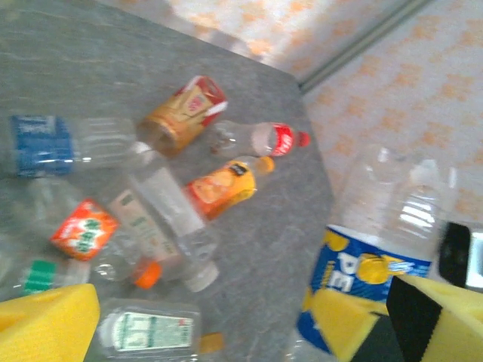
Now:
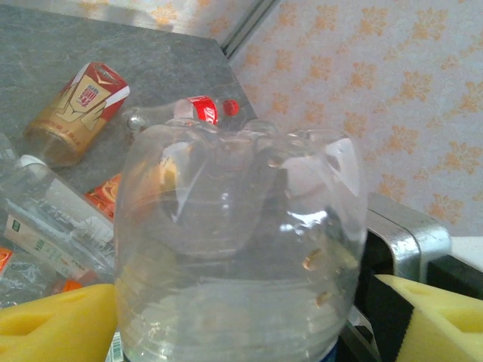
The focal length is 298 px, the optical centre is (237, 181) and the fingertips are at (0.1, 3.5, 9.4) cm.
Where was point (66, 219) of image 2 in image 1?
[170, 204]
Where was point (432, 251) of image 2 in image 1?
out of view
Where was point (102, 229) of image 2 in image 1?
[194, 220]
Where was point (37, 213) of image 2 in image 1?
[150, 193]
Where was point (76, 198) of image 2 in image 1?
[176, 188]
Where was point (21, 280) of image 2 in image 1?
[122, 247]
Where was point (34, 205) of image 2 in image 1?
[149, 185]
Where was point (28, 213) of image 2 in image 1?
[144, 191]
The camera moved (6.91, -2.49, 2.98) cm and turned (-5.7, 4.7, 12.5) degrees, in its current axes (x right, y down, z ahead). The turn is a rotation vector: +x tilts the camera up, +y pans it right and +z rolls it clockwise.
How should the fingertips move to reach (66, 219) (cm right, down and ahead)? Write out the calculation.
Same point in image 1: (170, 204)
Lens distortion: small
Without the rotation = (170, 204) rotated by (5.7, -4.7, -12.5) degrees = (148, 192)
Parallax in x = 148 - 66 = 82 px
Pixels from centre = 148 - 237 = -89 px
Depth = (focal length * move right - pixels from centre * move ahead) / parallax = (298 * 6.91 - (-89) * 2.98) / 82 = (2059.18 - (-265.22)) / 82 = 2324.4 / 82 = 28.3 cm
Right of the camera: about -16.5 cm
Down from the camera: about 3.7 cm
Offset = (right, down, depth) - fingertips = (-16.5, 3.7, 28.3) - (0.1, 3.5, 9.4) = (-16.6, 0.2, 18.9) cm
Between the fingers? no
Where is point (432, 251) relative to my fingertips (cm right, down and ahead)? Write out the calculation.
Same point in image 1: out of view, so can't triangulate
Estimated depth: about 9.2 cm
Right of the camera = (x - centre x) * depth / focal length = (432 - 237) * 9.2 / 298 = 6.0 cm
Down from the camera = (y - centre y) * depth / focal length = (251 - 181) * 9.2 / 298 = 2.2 cm
Offset = (right, down, depth) - fingertips = (6.0, 2.2, 9.2) - (0.1, 3.5, 9.4) = (5.9, -1.3, -0.2) cm
Between the fingers? no
